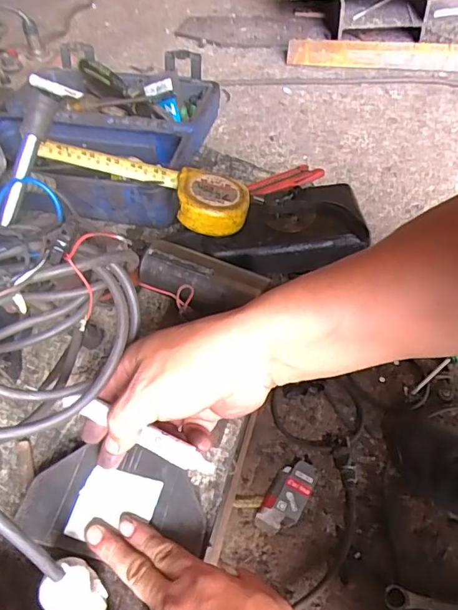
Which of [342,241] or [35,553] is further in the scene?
[342,241]

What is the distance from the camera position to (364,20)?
1370mm

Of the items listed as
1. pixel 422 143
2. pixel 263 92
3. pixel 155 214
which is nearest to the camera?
pixel 155 214

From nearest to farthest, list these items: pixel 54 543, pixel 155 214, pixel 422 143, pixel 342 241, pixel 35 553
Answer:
1. pixel 35 553
2. pixel 54 543
3. pixel 342 241
4. pixel 155 214
5. pixel 422 143

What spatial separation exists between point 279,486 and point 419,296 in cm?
46.9

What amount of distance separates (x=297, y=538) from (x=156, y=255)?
44.5cm

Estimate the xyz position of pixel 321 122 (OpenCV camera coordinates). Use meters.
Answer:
(0.227, -0.451, 1.194)

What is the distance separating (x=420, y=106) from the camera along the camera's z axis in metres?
1.21

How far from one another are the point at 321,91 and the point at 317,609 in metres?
1.16

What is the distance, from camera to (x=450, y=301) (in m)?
0.29

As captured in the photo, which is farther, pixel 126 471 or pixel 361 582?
pixel 361 582

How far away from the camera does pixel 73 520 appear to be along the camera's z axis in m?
0.36

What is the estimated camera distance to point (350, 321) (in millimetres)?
298

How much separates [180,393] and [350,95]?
116.7 centimetres

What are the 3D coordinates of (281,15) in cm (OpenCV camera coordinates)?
(16.3, -90.7, 151.5)

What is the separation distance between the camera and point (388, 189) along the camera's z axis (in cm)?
103.3

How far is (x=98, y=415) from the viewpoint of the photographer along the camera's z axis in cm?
35.3

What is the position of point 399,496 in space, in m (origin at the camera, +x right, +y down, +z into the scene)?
(0.236, 0.265, 0.670)

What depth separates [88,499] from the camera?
37.3 centimetres

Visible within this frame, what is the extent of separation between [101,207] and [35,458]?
0.946ft

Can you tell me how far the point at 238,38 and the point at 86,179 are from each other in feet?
3.72

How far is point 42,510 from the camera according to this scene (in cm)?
37.2

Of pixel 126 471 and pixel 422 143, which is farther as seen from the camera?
pixel 422 143
